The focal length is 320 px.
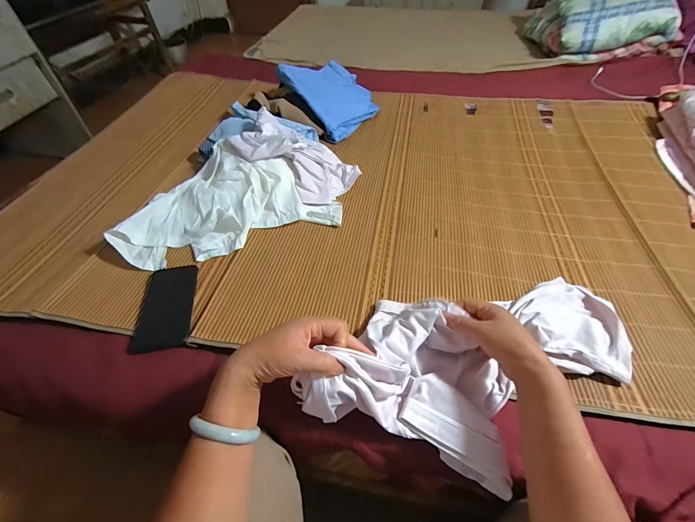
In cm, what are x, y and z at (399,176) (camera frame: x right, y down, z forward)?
(12.9, -20.9, 79.2)

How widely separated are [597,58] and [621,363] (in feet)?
4.246

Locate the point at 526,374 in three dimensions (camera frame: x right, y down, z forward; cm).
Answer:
(20.2, 12.8, 35.9)

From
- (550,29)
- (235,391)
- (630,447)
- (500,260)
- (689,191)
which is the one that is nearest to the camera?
(235,391)

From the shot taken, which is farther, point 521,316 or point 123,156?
point 123,156

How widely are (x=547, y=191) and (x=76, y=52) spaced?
2245 millimetres

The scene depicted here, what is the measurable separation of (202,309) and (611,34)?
5.291 ft

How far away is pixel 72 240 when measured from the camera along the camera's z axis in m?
0.635

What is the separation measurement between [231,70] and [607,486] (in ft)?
4.969

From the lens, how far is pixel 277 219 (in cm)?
66.1

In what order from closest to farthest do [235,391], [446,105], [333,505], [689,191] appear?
[235,391], [333,505], [689,191], [446,105]

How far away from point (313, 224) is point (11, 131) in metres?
1.440

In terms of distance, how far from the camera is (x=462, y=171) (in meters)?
0.820

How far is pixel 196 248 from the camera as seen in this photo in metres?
0.599

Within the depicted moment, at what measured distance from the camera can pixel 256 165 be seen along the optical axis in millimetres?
686

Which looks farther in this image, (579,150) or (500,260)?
(579,150)

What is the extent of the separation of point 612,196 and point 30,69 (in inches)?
73.44

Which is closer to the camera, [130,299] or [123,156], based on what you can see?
[130,299]

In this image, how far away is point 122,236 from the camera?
0.583 m

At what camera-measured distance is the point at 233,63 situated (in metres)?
1.284

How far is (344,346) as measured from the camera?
0.373 m

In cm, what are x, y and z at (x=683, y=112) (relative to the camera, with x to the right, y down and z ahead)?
(87.8, -38.8, 83.2)

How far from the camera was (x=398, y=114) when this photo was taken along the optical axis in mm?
1001
